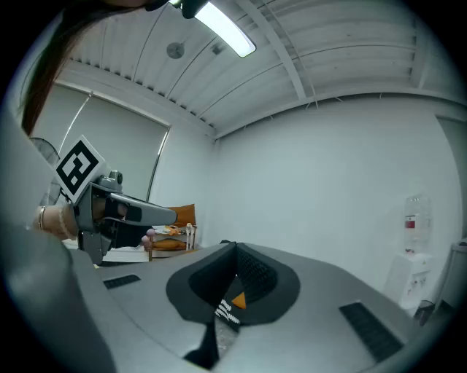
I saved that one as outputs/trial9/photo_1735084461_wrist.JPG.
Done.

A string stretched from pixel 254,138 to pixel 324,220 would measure 1.61 m.
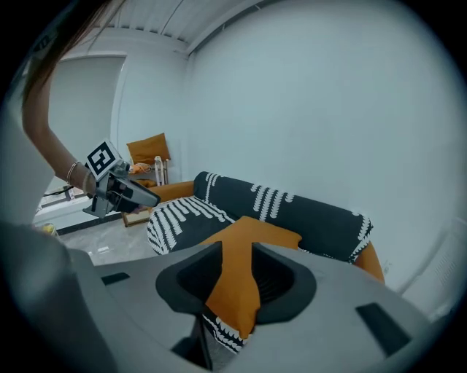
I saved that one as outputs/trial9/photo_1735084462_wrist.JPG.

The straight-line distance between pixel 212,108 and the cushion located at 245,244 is 1.27 m.
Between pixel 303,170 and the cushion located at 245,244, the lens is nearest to the cushion located at 245,244.
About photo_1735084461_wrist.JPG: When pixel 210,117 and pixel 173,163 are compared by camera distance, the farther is pixel 210,117.
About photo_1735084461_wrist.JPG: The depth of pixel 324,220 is 0.97 m.
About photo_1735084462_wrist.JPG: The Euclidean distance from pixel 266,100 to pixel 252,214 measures 0.84 m.
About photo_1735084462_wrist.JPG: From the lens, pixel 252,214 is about 0.79 m away.
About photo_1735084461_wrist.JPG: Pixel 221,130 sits 2.22 m from the camera.
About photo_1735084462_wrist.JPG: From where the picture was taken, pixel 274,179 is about 0.75 m away.
